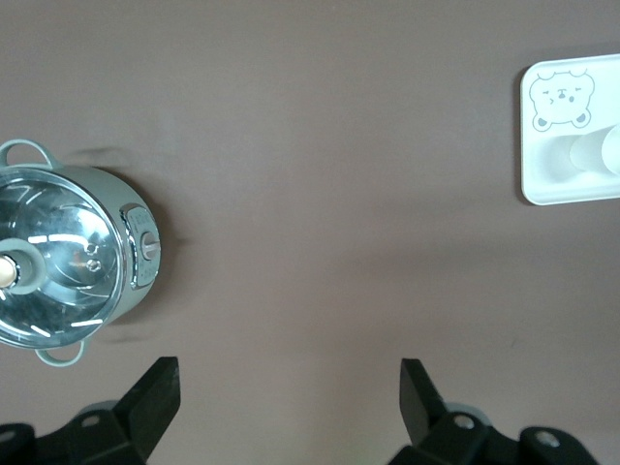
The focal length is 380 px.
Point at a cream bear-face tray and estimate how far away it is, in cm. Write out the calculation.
Pixel: (569, 96)
Opposite edges: (570, 59), (570, 201)
Size in pixels = 201 - 59 = 142 px
Real size: about 22.1 cm
Depth = focal length * real size / size in pixels = 380 * 22.1 / 142 = 59.1 cm
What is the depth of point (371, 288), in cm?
63.2
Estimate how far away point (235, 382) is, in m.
0.655
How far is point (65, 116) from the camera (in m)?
0.582
